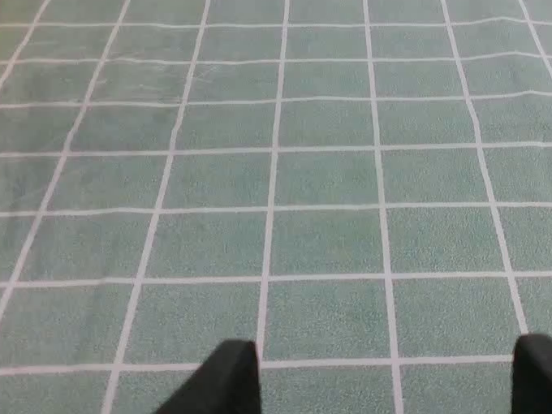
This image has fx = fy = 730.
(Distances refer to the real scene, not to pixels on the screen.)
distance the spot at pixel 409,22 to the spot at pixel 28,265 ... 251 millimeters
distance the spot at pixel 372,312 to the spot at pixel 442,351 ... 30 millimeters
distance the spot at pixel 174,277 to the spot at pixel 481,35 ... 234 millimeters
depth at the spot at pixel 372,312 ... 273 millimeters
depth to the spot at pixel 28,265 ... 303 millimeters
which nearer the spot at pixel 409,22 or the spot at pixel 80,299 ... The spot at pixel 80,299
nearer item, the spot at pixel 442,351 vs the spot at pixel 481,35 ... The spot at pixel 442,351
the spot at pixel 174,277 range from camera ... 294 millimeters
